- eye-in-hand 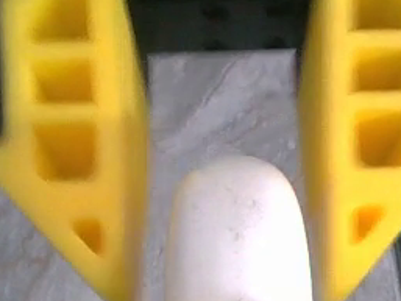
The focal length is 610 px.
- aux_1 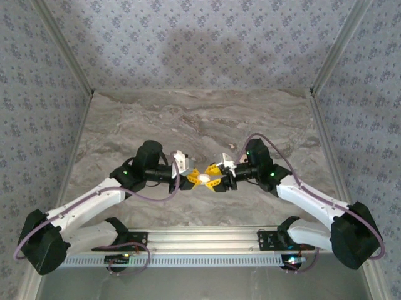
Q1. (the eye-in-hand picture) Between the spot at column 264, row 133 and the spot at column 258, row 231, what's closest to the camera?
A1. the spot at column 258, row 231

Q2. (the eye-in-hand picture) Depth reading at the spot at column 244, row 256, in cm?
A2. 7.6 cm

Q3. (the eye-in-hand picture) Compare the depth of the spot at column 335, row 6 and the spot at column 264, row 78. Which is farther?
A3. the spot at column 264, row 78

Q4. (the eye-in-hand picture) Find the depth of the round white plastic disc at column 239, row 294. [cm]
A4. 7.4 cm

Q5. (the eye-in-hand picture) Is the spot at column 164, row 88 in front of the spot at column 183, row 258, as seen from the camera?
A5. no

